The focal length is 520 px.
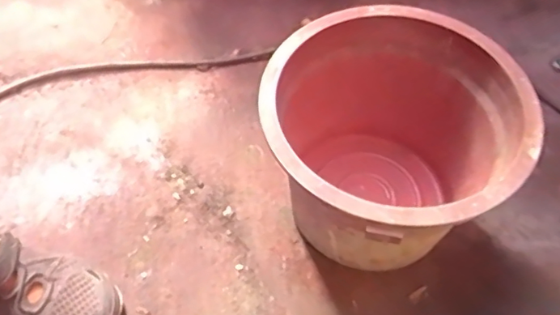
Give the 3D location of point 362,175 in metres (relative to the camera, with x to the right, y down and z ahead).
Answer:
(0.116, 0.025, 0.744)

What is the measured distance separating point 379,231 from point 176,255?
0.328m

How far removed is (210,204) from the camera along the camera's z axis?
28.87 inches

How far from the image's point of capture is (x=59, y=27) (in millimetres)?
901

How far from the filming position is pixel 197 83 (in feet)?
2.753

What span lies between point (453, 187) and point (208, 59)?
0.440 metres

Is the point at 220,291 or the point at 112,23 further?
the point at 112,23

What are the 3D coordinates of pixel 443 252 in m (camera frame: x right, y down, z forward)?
(0.207, 0.121, 0.678)

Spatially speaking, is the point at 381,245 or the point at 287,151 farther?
the point at 381,245

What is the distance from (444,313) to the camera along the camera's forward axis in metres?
0.639

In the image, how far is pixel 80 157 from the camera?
2.524 ft

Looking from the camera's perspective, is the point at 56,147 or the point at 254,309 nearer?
the point at 254,309

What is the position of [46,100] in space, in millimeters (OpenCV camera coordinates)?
(-385, -95, 832)

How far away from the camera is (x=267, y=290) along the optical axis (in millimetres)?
664

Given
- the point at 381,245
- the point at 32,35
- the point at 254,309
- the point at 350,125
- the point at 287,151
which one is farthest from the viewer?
the point at 32,35

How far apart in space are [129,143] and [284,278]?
1.050 feet

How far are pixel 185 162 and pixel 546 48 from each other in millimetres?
651

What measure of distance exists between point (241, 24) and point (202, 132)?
10.19 inches

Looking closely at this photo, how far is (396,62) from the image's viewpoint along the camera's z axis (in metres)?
0.655

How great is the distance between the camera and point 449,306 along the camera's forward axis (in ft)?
2.114

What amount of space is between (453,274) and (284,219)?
22.3cm

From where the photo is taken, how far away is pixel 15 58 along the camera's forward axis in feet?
2.811

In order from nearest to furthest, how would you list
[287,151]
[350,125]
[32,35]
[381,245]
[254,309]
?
[287,151] < [381,245] < [254,309] < [350,125] < [32,35]
